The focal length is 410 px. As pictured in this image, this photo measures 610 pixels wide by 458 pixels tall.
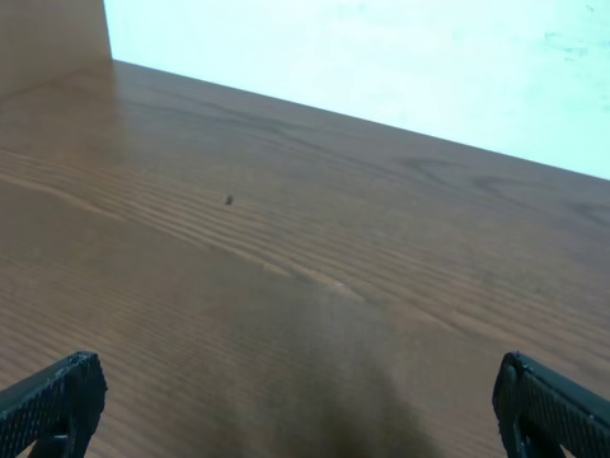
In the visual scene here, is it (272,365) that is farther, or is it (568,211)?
(568,211)

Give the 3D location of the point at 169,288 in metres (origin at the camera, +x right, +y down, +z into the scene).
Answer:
(-0.104, 0.045, 0.315)

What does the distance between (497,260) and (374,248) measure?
119mm

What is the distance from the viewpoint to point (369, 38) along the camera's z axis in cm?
55.2

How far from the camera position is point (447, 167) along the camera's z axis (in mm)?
528

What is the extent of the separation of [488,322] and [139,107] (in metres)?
0.496

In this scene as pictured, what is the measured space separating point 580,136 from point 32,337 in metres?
0.630

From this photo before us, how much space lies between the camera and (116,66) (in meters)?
0.668

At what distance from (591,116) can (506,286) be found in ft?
1.005

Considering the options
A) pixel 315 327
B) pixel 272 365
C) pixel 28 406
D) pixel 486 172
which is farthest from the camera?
pixel 486 172

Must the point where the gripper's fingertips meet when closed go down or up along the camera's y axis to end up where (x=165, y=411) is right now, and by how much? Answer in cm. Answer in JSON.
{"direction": "down", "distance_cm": 7.4}

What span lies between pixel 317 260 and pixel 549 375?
0.922 ft

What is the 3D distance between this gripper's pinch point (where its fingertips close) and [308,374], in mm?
188

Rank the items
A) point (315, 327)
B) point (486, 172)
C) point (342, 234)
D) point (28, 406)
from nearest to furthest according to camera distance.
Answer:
point (28, 406), point (315, 327), point (342, 234), point (486, 172)

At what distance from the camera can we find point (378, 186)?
0.471 m

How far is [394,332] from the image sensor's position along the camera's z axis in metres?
0.309

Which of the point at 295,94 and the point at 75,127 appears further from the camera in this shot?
the point at 295,94

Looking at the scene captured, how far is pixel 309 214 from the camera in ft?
1.353

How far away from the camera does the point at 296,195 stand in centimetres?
43.7

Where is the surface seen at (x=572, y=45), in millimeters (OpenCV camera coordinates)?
(311, -214, 485)

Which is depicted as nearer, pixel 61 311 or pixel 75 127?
pixel 61 311

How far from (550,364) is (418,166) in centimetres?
28.3

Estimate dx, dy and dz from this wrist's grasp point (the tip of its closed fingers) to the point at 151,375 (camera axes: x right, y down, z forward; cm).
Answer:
(-9.3, 5.9, 16.2)

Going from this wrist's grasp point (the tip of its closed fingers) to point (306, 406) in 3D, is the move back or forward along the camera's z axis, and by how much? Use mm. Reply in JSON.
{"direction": "forward", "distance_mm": 160}

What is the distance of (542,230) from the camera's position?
0.439 meters

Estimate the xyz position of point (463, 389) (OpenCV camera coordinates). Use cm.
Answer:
(10.6, 10.8, 27.8)

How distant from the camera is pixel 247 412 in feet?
0.810
